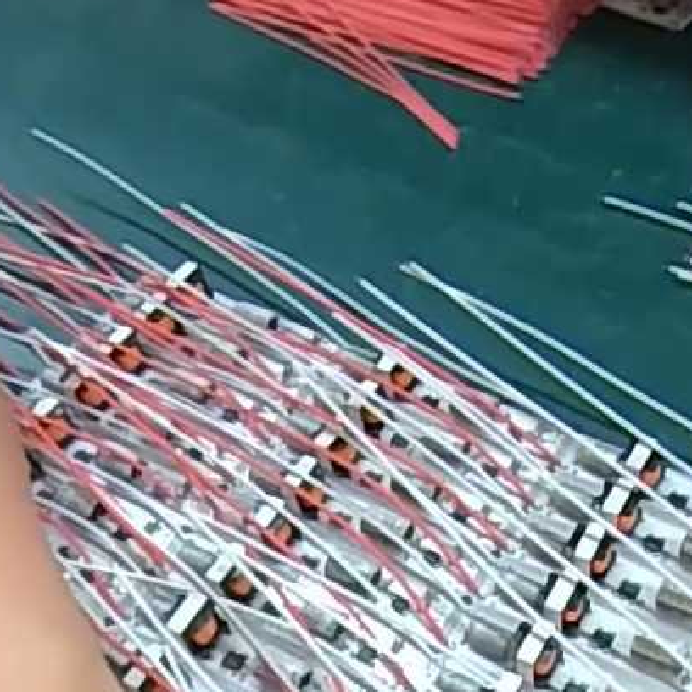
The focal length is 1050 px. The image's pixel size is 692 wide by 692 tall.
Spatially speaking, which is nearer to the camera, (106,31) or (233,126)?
(233,126)

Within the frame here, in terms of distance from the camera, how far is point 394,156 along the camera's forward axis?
37.6cm

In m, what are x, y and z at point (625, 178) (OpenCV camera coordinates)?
(0.095, -0.056, 0.352)

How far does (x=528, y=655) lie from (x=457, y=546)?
0.041 m

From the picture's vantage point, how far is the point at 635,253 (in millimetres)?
327

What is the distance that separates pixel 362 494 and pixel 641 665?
8.4 centimetres

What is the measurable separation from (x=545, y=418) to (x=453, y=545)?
0.157ft

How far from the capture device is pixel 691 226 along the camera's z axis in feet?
1.077

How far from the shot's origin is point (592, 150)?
359 millimetres

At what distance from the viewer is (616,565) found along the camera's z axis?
25.2 centimetres

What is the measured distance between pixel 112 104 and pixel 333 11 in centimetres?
9.3

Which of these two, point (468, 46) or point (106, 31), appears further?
point (106, 31)

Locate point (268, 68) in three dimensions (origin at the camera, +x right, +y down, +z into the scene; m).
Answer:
(-0.027, -0.104, 0.426)

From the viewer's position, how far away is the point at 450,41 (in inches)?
16.37

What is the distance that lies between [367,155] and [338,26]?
3.22 inches

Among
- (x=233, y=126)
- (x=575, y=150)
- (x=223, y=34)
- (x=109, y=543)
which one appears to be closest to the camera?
(x=109, y=543)

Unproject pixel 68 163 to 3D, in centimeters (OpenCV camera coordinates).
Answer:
(-9.0, -5.9, 38.2)

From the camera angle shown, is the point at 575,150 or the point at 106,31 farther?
the point at 106,31

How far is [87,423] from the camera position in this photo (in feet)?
1.017

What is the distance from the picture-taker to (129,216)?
0.373 metres

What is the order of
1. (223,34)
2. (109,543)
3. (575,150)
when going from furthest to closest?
(223,34) > (575,150) > (109,543)

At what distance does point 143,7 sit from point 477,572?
1.022 ft

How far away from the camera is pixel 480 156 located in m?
0.368
